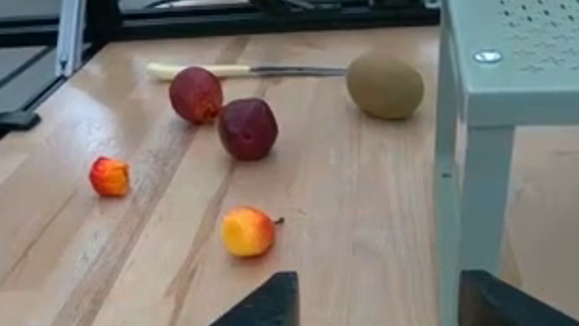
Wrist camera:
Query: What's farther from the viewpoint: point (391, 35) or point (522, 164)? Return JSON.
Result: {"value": "point (391, 35)"}
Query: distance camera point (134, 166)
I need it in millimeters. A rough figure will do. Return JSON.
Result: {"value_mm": 495}
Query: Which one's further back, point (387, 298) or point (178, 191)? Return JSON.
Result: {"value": "point (178, 191)"}
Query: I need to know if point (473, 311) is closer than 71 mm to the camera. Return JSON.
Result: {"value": false}
